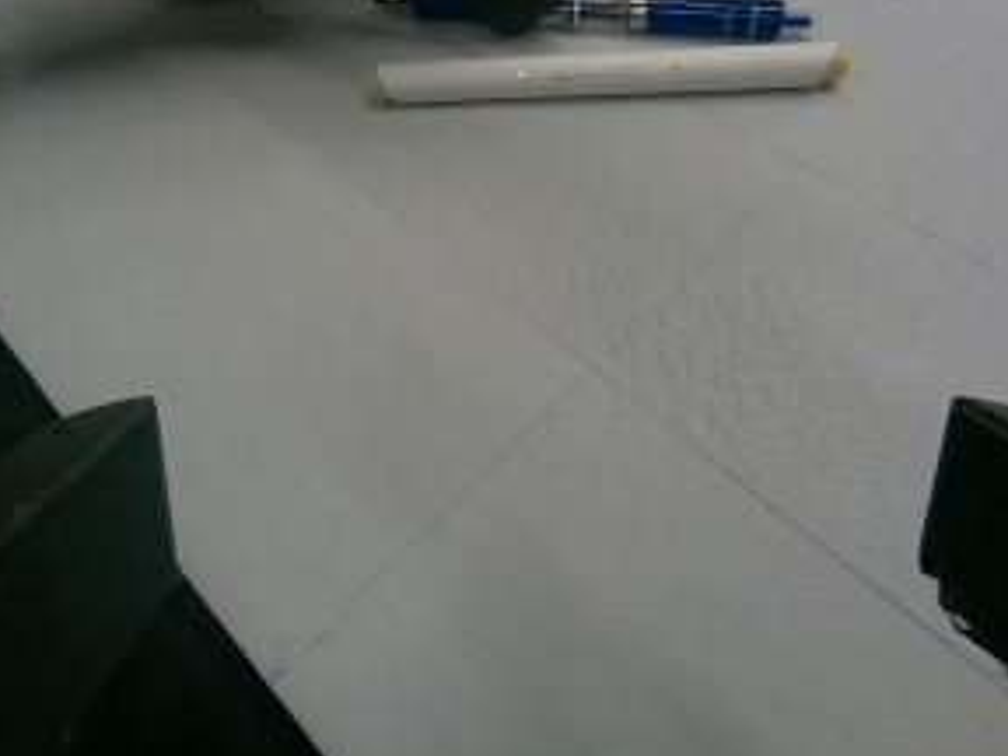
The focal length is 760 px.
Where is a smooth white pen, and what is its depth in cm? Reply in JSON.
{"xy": [792, 64], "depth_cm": 22.8}
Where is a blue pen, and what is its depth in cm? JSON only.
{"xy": [750, 19], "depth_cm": 24.4}
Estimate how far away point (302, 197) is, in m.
0.238
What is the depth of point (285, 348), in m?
0.212
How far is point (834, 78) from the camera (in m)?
0.231
